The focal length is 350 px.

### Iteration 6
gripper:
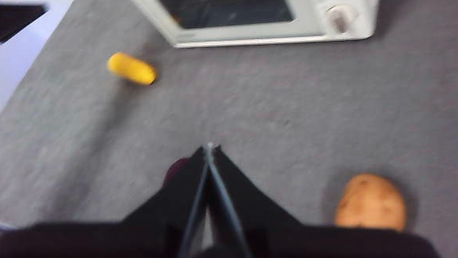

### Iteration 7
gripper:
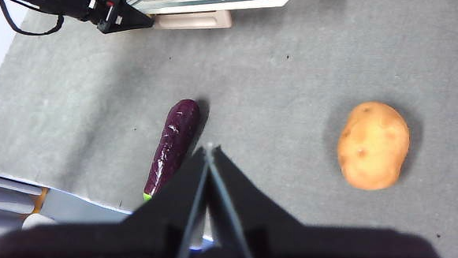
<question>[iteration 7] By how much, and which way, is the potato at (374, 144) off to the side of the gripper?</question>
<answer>Right 6.2in</answer>
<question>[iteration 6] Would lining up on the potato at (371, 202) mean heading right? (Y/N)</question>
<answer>Y</answer>
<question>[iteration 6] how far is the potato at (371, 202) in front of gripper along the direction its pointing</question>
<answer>Roughly 7.1in</answer>
